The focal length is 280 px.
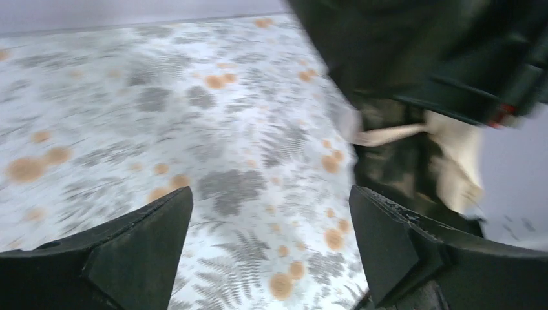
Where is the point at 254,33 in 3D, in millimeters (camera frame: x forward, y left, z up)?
(746, 57, 335)

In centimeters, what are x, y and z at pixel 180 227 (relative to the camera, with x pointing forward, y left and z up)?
(13.1, 4.5, -3.3)

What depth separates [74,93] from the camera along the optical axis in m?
0.460

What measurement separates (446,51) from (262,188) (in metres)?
0.397

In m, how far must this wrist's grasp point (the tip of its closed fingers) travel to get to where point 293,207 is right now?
0.399

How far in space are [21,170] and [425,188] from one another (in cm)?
50.1

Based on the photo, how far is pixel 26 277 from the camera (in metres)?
0.050

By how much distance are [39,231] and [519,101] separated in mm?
520

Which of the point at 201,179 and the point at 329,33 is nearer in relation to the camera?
the point at 329,33

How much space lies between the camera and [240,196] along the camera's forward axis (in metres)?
0.500

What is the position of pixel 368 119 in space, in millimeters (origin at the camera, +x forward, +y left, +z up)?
(218, -73, 31)

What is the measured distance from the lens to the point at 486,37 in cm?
18.3

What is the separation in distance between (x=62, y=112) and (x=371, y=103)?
47.2 centimetres

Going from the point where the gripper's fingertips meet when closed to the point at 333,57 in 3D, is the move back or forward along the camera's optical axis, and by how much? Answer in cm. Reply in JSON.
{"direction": "forward", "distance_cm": 3.8}

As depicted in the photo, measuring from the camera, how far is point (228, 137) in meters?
0.550

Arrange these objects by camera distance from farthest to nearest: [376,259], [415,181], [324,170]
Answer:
[324,170], [415,181], [376,259]

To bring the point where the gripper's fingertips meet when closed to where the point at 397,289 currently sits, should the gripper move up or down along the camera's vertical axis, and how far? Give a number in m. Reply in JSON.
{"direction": "down", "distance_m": 0.025}

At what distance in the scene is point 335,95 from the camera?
2.522 feet

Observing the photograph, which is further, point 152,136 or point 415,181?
point 152,136

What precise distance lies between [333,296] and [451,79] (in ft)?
1.368

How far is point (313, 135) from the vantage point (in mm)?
655

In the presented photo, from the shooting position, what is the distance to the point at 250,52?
702 mm

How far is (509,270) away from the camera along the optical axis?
49 millimetres

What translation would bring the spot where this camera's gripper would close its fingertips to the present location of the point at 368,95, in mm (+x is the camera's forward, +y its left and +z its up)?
(47, -68, 63)

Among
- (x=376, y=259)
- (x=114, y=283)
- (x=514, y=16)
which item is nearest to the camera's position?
(x=114, y=283)

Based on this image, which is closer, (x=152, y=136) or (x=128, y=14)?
(x=152, y=136)
